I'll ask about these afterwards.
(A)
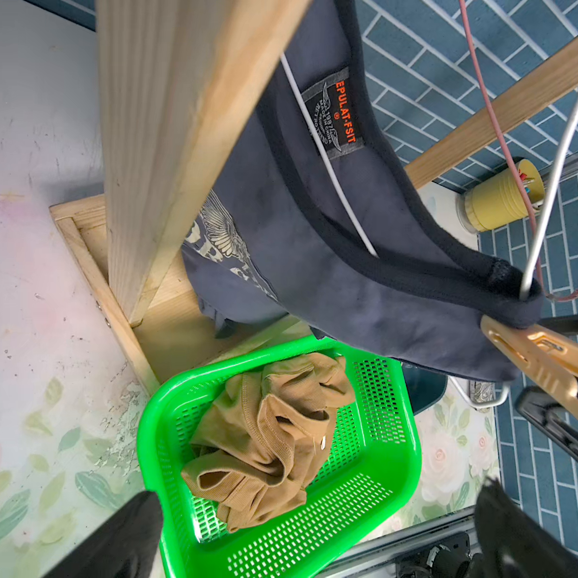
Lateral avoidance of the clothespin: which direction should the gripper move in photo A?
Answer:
left
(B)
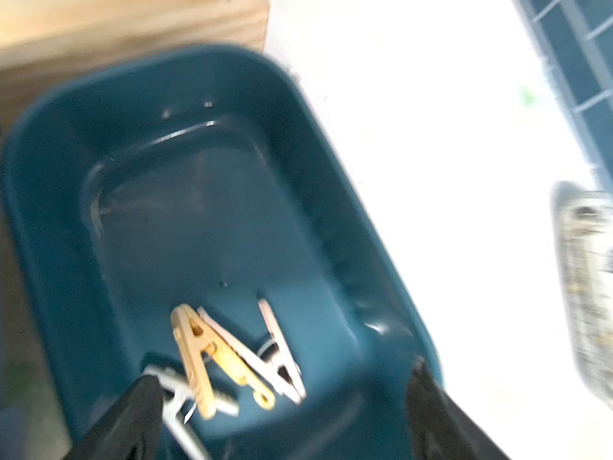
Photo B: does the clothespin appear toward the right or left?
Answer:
left
